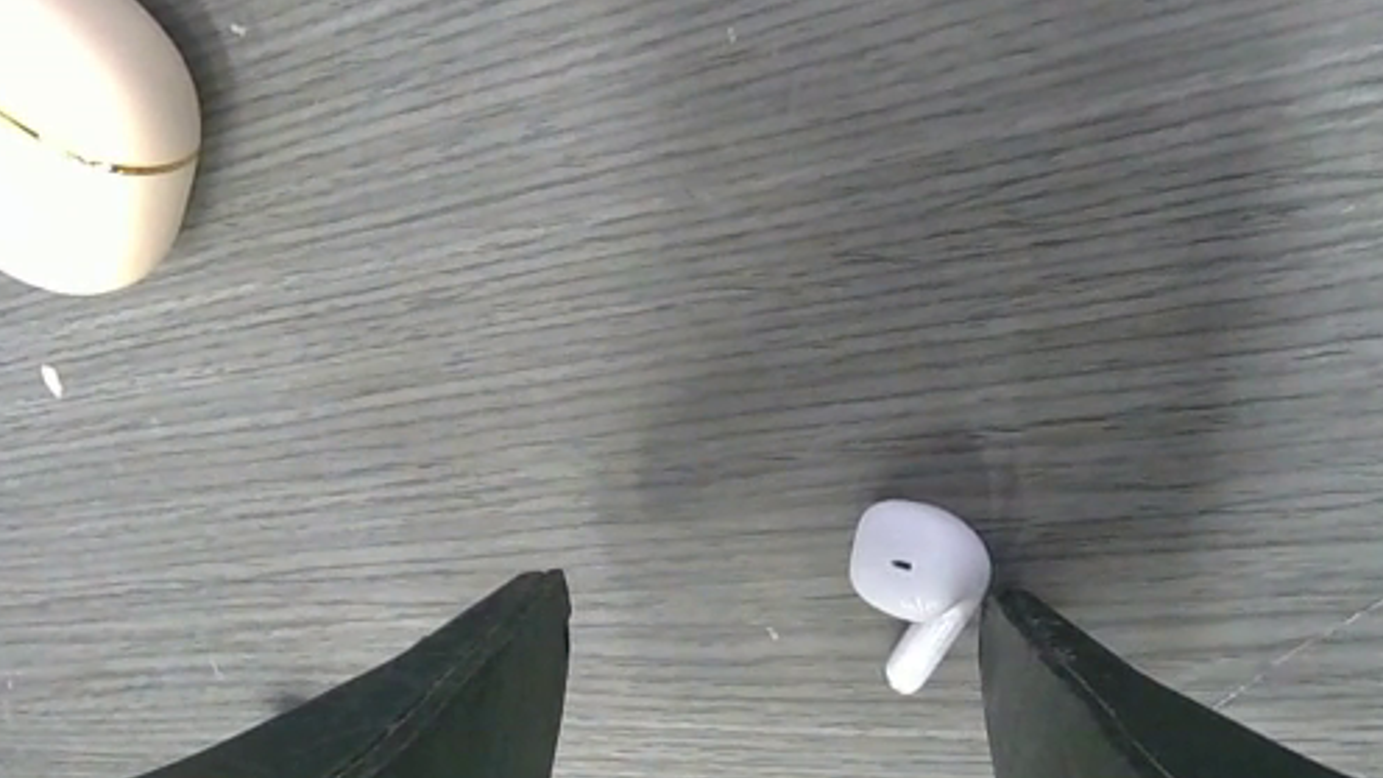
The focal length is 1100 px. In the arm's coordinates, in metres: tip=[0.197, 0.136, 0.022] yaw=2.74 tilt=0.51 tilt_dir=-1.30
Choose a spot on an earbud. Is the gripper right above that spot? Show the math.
Earbud: pixel (918, 567)
Going straight down, the gripper lands at: (796, 575)
Gap right in the picture ~ 0.020 m
Gap up in the picture ~ 0.012 m
Picture right, in the arm's axes = (cos(yaw), sin(yaw)) = (cos(2.74), sin(2.74)) = (-0.920, 0.391)
Picture up, in the arm's axes = (-sin(yaw), cos(yaw)) = (-0.391, -0.920)
Move = gap right * picture right + gap up * picture up = 0.020 * (-0.920, 0.391) + 0.012 * (-0.391, -0.920) = (-0.023, -0.003) m
Target = tip + move = (0.197, 0.136) + (-0.023, -0.003) = (0.174, 0.133) m
Distance to move = sqrt((-0.023)**2 + (-0.003)**2) = 0.023 m
Lined up (within 0.02 m)? 0.023 >= 0.02, so no
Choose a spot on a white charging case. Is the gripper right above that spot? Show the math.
White charging case: pixel (46, 101)
Going straight down, the gripper lands at: (796, 575)
Gap right in the picture ~ -0.088 m
Gap up in the picture ~ 0.065 m
Picture right, in the arm's axes = (cos(yaw), sin(yaw)) = (cos(2.74), sin(2.74)) = (-0.920, 0.391)
Picture up, in the arm's axes = (-sin(yaw), cos(yaw)) = (-0.391, -0.920)
Move = gap right * picture right + gap up * picture up = -0.088 * (-0.920, 0.391) + 0.065 * (-0.391, -0.920) = (0.056, -0.094) m
Target = tip + move = (0.197, 0.136) + (0.056, -0.094) = (0.253, 0.042) m
Distance to move = sqrt(0.056**2 + (-0.094)**2) = 0.109 m
Lined up (within 0.02 m)? 0.109 >= 0.02, so no
